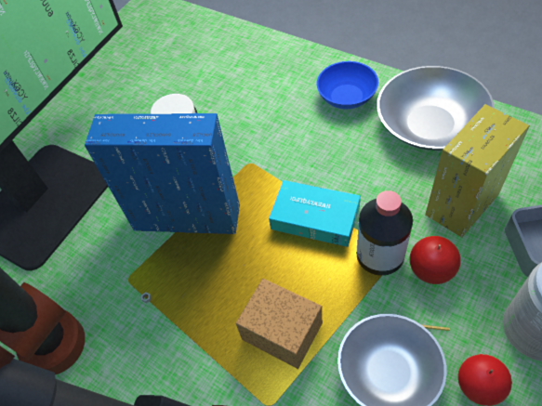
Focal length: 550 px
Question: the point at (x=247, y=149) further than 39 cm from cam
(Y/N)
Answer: Y.

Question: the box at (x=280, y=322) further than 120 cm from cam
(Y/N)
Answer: N.

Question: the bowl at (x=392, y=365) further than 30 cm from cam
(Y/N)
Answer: Y.

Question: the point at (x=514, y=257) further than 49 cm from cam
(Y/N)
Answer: Y.

